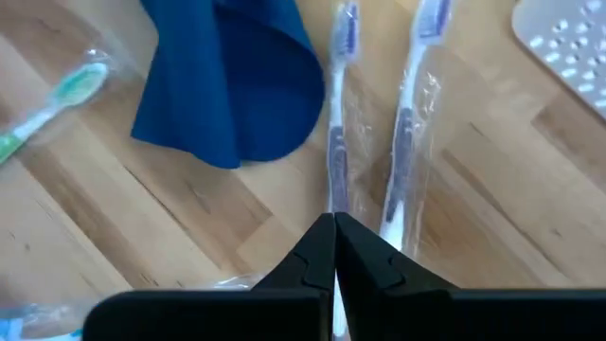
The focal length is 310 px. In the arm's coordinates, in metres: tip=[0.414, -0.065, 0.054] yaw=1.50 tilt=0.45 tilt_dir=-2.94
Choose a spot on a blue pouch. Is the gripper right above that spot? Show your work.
Blue pouch: pixel (227, 80)
Spot straight below the gripper: (342, 212)
Offset right in the picture ~ -0.061 m
Offset up in the picture ~ 0.070 m
Picture right, in the arm's axes = (cos(yaw), sin(yaw)) = (cos(1.50), sin(1.50)) = (0.071, 0.997)
Picture up, in the arm's axes = (-sin(yaw), cos(yaw)) = (-0.997, 0.071)
Move = offset right * picture right + offset up * picture up = -0.061 * (0.071, 0.997) + 0.070 * (-0.997, 0.071) = (-0.074, -0.056) m
Target = tip + move = (0.414, -0.065) + (-0.074, -0.056) = (0.340, -0.121) m
Distance to move = sqrt((-0.074)**2 + (-0.056)**2) = 0.093 m
Lined up (within 0.02 m)? 0.093 >= 0.02, so no
